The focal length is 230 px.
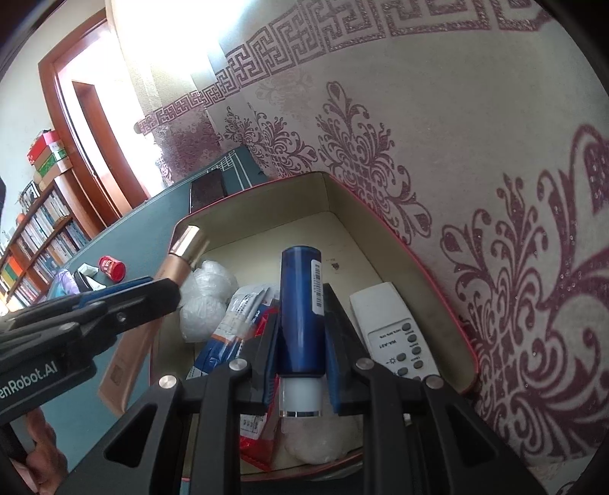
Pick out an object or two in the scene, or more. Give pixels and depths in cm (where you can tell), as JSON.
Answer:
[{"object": "dark blue bottle", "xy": [301, 305], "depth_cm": 11.1}, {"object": "bookshelf", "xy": [34, 236]}, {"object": "white remote", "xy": [396, 331], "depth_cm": 14.7}, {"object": "tube", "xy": [179, 263], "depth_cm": 12.6}]

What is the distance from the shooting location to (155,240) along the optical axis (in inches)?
14.35

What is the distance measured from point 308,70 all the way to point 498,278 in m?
0.176

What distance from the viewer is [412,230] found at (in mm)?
130

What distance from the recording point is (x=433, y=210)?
103 millimetres

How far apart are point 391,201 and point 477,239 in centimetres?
6.9

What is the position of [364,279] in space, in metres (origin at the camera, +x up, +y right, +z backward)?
(-0.016, 0.057, -0.202)

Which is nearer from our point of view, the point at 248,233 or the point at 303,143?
the point at 303,143

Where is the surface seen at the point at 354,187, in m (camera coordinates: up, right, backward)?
(0.063, 0.047, -0.192)

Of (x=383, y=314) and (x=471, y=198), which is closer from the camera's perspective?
(x=471, y=198)

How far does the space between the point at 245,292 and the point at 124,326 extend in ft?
0.366

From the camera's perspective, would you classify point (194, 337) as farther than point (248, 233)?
No

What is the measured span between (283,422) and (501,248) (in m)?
0.140

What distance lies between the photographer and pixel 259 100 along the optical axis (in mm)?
211

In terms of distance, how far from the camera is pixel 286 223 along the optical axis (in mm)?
281

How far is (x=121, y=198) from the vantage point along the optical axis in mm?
1316

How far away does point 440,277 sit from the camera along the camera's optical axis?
0.386 feet

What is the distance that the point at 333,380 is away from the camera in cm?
7.5
